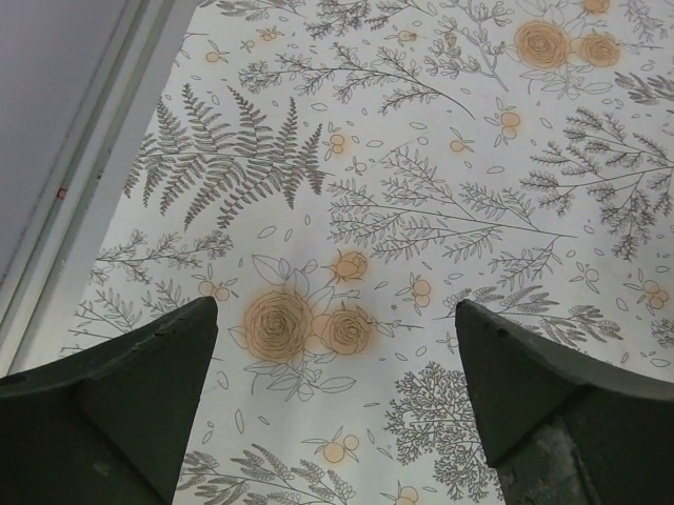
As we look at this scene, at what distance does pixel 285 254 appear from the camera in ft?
0.825

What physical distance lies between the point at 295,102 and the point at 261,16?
0.074 metres

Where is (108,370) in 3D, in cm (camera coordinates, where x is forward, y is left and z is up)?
(8.2, 4.6, -2.3)

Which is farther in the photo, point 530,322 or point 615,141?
point 615,141

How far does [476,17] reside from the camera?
0.291 meters

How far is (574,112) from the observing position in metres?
0.276

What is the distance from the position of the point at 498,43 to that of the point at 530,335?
0.255 m

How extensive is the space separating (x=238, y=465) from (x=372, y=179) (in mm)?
186

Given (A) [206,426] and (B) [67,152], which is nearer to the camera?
(A) [206,426]

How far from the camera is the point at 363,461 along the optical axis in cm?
22.6

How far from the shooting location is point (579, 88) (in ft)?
0.917

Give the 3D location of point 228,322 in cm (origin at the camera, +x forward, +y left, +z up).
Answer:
(24.2, 6.5, -3.9)

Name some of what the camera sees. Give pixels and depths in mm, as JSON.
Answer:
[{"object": "metal frame rail", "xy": [95, 179], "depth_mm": 268}]

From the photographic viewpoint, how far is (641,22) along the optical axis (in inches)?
11.52

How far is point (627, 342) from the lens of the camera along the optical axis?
0.242m

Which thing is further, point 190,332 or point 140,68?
point 140,68

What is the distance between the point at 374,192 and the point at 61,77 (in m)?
0.230

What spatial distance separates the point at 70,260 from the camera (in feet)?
0.832
